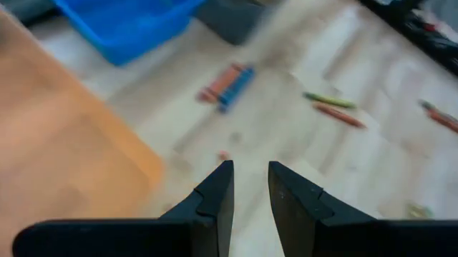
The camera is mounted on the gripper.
Prompt: Taking horizontal pixel position as a number rising toward the right, does the blue crayon located at x=227, y=97 score higher than the green-yellow crayon located at x=336, y=102?
(A) no
(B) yes
Response: (A)

Prompt: If I flick the green-yellow crayon located at x=336, y=102 sideways toward whichever left-or-right border of the image is closest, does it go right or left?
(A) left
(B) right
Response: (B)

